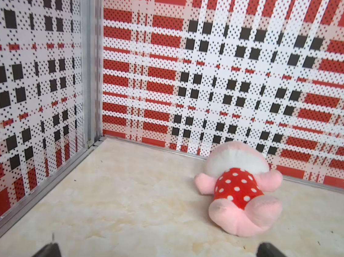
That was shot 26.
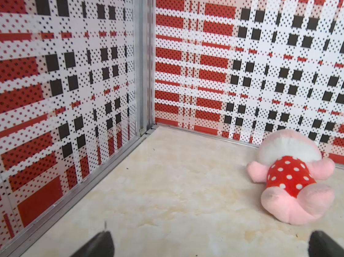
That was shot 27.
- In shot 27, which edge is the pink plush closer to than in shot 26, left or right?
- right
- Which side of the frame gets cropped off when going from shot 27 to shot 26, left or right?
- left
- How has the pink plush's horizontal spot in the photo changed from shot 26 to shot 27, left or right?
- right
